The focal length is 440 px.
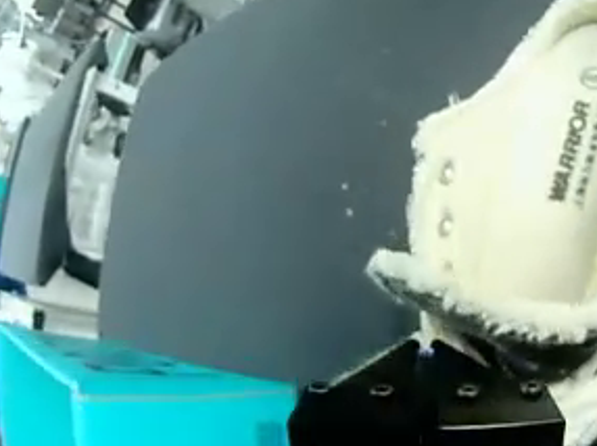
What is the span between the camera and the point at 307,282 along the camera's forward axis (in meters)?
0.305

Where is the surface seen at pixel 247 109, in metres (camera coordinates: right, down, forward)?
(-0.051, -0.105, 0.410)

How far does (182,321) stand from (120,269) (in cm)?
18.5

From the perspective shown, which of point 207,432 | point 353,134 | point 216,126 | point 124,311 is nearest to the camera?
point 207,432

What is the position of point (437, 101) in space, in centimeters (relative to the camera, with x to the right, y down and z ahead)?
(8.6, -7.7, 26.1)

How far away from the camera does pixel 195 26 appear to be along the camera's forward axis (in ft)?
7.124

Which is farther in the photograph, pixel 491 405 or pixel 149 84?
pixel 149 84

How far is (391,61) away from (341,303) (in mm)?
172

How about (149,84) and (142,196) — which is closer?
(142,196)

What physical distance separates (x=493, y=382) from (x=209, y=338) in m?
0.320

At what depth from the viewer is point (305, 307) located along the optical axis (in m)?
0.302

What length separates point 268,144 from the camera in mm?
371

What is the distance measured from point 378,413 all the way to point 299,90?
0.317m

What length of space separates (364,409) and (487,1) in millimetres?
274

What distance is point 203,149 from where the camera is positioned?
450 mm

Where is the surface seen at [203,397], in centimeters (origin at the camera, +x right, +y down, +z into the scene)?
(-5.9, 9.8, 23.7)

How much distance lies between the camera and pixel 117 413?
0.197 meters

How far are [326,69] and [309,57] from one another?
3.2cm

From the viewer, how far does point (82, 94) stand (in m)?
1.139

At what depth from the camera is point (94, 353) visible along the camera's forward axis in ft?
1.136

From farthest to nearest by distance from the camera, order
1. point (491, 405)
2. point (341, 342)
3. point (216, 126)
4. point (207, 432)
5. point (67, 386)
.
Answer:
point (216, 126) → point (341, 342) → point (207, 432) → point (67, 386) → point (491, 405)

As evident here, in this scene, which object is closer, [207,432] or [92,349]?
[207,432]

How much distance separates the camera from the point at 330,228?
0.985 ft
